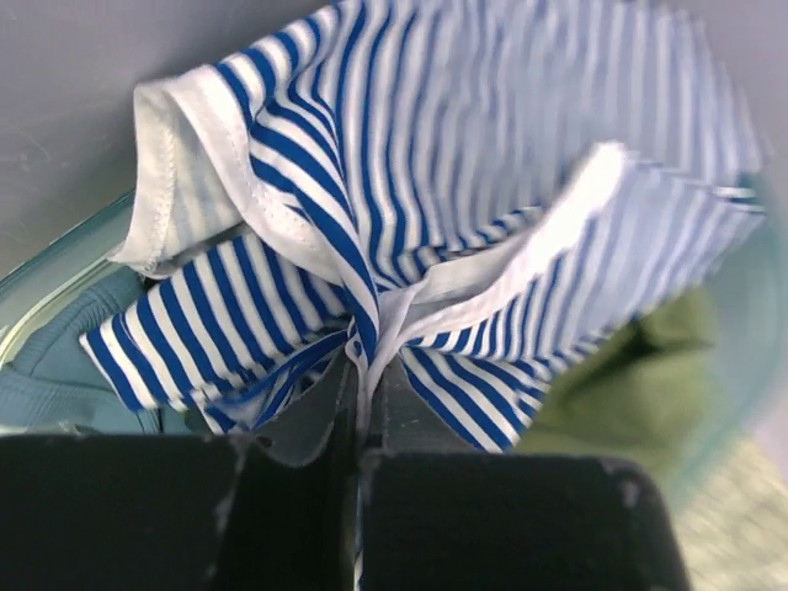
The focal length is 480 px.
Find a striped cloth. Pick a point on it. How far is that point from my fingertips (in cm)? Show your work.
Where the fingertips would meet: pixel (373, 356), depth ≈ 14.9 cm
Striped cloth: pixel (472, 184), depth ≈ 18.1 cm
Forward = object depth - fingertip depth = 18.1 - 14.9 = 3.2 cm
Right of the fingertips ≈ 3.6 cm
Down from the fingertips ≈ -6.1 cm
Total distance = sqrt(forward^2 + right^2 + down^2) = sqrt(3.2^2 + 3.6^2 + (-6.1)^2) = 7.8 cm
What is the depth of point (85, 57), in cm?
12.7
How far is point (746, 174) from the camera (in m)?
0.185
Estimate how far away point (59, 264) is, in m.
0.168
